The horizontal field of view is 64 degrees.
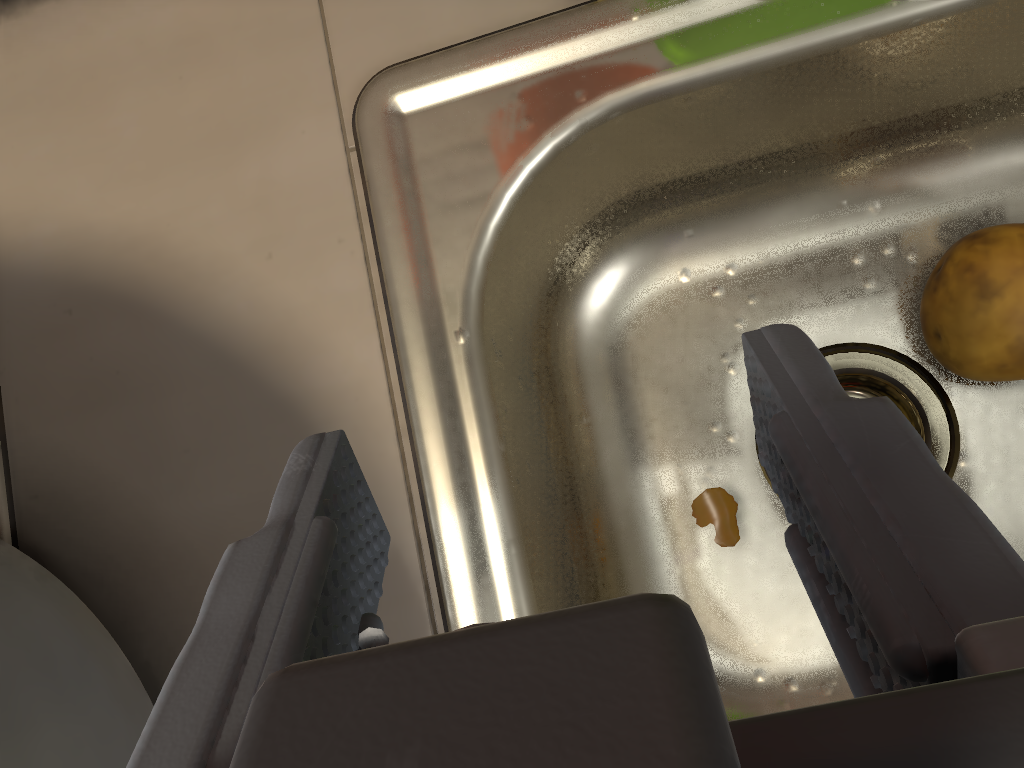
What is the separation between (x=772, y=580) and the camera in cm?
41.8

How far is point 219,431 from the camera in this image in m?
0.348

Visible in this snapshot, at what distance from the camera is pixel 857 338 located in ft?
1.384

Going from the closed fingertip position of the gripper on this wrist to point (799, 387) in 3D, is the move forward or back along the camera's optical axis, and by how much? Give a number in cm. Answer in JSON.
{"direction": "back", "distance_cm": 3.2}

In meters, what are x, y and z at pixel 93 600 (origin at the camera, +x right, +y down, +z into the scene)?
(-0.180, 0.093, 0.353)

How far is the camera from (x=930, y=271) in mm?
415

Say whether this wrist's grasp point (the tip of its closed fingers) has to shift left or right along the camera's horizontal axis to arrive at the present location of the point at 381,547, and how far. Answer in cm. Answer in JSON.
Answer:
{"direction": "left", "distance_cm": 3.4}

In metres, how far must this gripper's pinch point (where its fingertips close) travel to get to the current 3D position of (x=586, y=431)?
0.276

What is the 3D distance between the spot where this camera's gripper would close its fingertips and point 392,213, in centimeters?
20.2

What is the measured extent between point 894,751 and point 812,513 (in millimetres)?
46

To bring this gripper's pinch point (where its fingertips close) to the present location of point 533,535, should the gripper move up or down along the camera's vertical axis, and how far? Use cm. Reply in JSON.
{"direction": "down", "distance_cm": 5.1}

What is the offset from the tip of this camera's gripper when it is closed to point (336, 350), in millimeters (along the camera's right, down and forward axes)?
(-81, -25, 182)

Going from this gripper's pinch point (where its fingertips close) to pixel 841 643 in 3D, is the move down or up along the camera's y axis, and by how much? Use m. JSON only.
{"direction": "down", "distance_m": 0.024}

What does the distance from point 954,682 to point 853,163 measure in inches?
15.30

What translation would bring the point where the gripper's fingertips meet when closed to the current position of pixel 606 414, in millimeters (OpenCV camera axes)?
(43, 5, 281)

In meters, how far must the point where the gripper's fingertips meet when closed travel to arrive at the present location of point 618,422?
0.286

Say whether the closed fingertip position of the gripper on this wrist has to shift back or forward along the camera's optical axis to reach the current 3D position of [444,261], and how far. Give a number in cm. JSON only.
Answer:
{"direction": "forward", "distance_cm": 17.4}

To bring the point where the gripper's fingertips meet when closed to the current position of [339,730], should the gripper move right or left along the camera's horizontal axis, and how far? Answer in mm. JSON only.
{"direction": "left", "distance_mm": 19}

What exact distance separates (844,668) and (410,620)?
0.234 m

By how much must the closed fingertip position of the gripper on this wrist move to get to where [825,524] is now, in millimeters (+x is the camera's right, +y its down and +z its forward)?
(31, 6, -56)
